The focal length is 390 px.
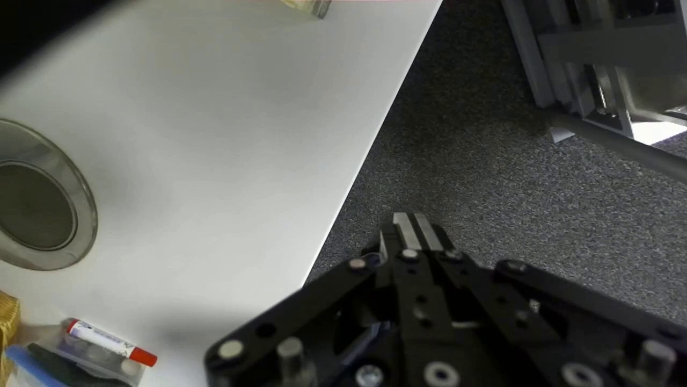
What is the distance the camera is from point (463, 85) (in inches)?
52.16

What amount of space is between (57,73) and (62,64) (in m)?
0.014

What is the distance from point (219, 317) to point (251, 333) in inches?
20.05

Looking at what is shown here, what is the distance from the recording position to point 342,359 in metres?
0.114

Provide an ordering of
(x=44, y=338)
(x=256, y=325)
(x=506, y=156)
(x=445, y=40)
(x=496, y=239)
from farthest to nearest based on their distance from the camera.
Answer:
(x=496, y=239), (x=506, y=156), (x=445, y=40), (x=44, y=338), (x=256, y=325)

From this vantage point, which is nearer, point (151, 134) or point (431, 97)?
point (151, 134)

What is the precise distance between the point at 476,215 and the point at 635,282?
717 mm

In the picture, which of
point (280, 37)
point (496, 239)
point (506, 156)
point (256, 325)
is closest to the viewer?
point (256, 325)

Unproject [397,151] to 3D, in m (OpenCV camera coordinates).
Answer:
(0.198, -0.161, 1.424)

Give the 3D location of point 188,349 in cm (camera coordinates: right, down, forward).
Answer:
(-23.1, 22.7, 58.5)

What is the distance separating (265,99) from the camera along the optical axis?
431mm

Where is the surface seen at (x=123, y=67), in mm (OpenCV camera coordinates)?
(-245, -143, 437)

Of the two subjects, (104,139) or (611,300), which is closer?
(611,300)

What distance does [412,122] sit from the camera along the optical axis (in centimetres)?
138.2

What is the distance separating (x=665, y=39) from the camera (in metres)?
0.654

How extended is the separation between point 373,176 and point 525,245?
66.1 cm

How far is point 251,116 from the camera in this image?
0.440m

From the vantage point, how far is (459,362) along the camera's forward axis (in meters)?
0.076

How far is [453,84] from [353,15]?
1.024 meters

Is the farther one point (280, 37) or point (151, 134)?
point (151, 134)

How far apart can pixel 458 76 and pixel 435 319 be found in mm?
1347

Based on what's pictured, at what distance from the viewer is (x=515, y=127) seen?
1.368 m

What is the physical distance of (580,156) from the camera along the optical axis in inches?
54.68
